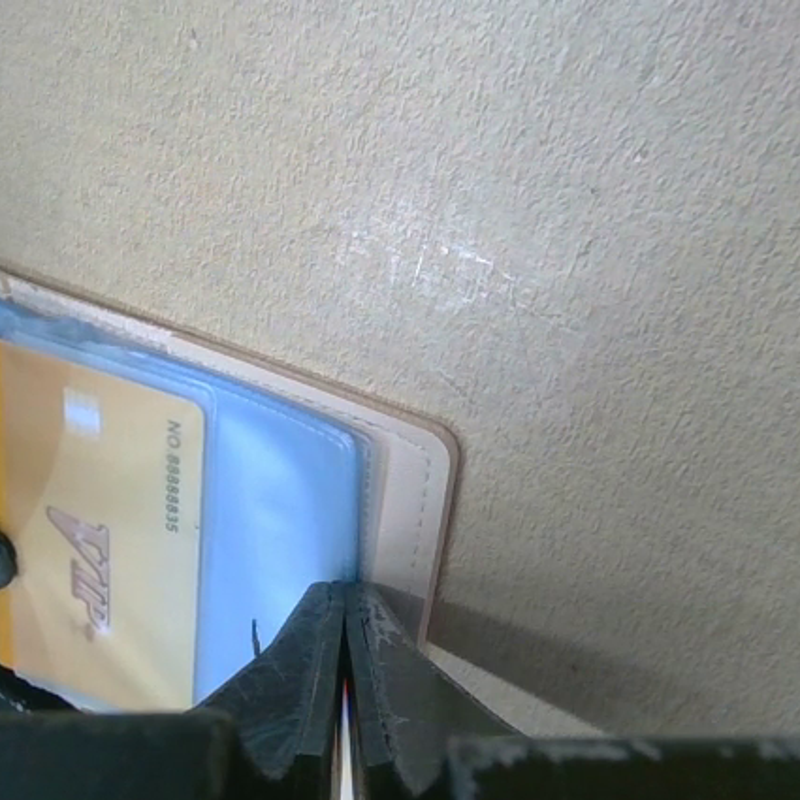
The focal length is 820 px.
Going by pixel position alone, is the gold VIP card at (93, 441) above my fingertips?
Yes.
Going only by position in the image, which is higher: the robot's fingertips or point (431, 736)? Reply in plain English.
In the image, the robot's fingertips appear higher than point (431, 736).
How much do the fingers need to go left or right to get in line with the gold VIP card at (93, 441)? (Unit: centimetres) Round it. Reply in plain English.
The TCP must translate sideways to align with the gold VIP card at (93, 441), by 5 centimetres left.
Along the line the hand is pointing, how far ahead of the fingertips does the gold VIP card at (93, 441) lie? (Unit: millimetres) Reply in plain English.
The forward offset of the gold VIP card at (93, 441) from the gripper's fingertips along the tool axis is 33 millimetres.
